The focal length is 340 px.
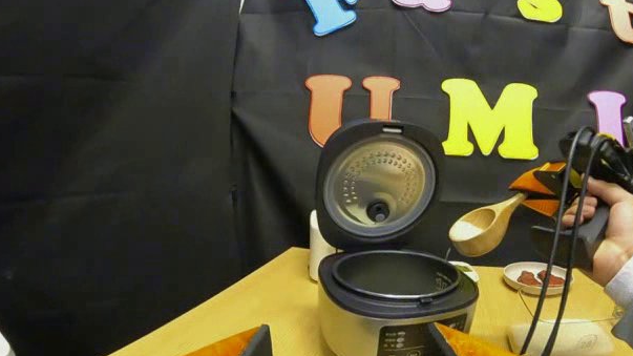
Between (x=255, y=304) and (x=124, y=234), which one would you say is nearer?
(x=255, y=304)

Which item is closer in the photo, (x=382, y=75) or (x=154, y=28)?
(x=154, y=28)

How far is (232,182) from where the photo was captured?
1.16 m

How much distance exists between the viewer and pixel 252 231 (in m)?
1.16

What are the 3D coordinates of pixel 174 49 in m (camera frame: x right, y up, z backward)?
(-0.454, 0.450, -0.911)

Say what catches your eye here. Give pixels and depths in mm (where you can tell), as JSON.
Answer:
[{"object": "wooden spoon", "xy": [486, 225]}, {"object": "rice cooker", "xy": [397, 309], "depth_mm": 367}]

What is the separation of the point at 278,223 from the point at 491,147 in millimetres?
778

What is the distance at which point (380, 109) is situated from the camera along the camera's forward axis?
1.08 meters

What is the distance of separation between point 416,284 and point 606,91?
3.497ft

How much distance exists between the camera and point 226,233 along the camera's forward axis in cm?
114.0

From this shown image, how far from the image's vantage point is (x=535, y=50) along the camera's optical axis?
2.989 ft

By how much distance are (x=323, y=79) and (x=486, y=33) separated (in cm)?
61.1

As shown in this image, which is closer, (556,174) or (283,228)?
(556,174)

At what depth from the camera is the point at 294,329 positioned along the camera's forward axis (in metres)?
0.53

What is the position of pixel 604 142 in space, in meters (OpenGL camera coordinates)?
(0.291, 0.045, -0.246)

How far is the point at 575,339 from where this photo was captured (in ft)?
1.28

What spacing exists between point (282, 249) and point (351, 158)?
2.428 ft

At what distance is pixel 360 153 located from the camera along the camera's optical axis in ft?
1.63
